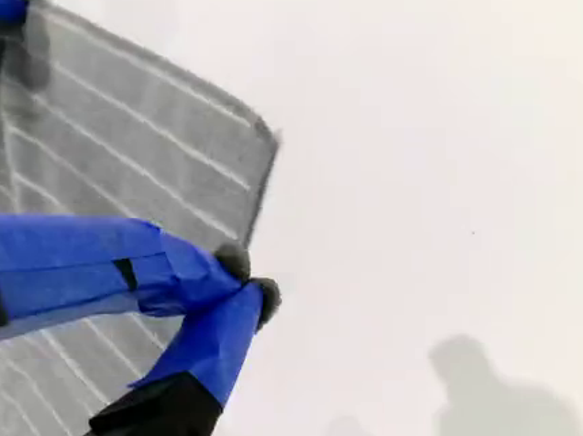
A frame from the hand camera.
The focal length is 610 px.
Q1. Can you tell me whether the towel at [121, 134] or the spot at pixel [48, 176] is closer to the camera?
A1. towel at [121, 134]

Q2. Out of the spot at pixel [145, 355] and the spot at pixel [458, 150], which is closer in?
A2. spot at pixel [458, 150]

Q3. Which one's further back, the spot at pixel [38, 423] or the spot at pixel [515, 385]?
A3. spot at pixel [38, 423]

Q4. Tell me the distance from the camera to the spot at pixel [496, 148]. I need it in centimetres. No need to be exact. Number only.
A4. 21

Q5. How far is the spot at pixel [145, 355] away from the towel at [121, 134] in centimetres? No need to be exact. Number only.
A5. 14

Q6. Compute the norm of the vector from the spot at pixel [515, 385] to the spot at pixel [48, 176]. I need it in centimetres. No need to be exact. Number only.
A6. 36

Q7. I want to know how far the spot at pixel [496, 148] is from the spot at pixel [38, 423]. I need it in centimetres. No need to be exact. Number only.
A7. 39

